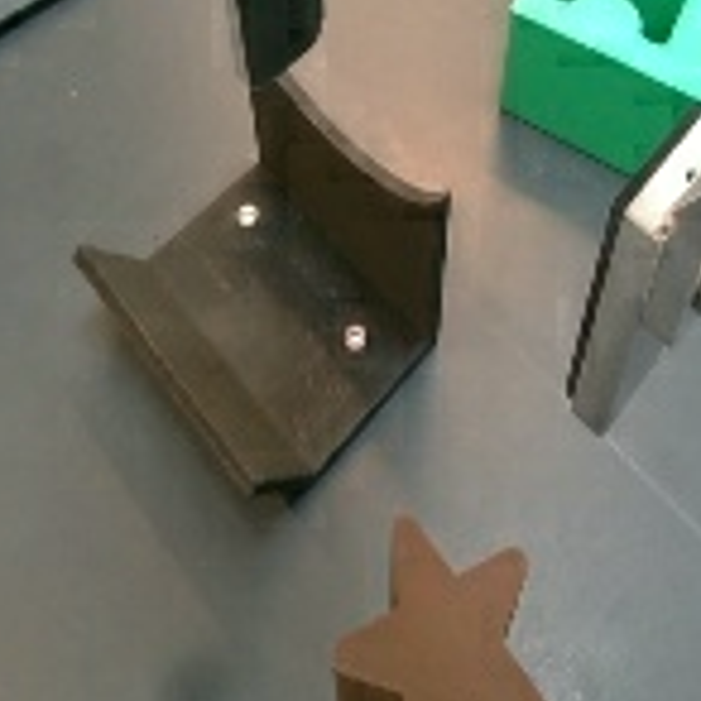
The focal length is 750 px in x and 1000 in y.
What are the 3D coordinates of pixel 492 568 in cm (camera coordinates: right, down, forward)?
(3.7, 4.2, 19.3)

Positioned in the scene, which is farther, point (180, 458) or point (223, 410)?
point (180, 458)

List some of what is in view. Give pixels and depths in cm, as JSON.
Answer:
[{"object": "dark fixture", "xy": [271, 300], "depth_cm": 34.9}]

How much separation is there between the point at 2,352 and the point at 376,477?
17.9cm

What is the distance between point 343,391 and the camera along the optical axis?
1.072 ft

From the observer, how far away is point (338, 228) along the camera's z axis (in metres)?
0.351

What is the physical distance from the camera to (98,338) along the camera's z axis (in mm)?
353

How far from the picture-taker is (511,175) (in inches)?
15.24

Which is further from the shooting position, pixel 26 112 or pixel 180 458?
pixel 26 112

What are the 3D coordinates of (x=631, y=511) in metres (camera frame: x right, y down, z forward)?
(0.117, 0.050, 0.306)

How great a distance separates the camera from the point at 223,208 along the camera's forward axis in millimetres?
373

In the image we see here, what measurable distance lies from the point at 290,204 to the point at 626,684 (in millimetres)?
222

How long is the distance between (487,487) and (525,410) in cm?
3.4

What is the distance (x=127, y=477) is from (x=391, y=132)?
192mm

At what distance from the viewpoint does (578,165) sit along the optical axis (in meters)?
0.388

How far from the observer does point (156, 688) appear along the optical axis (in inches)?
11.17

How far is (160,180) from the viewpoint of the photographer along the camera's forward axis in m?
0.393

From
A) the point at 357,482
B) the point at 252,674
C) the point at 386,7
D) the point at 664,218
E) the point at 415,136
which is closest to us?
the point at 664,218
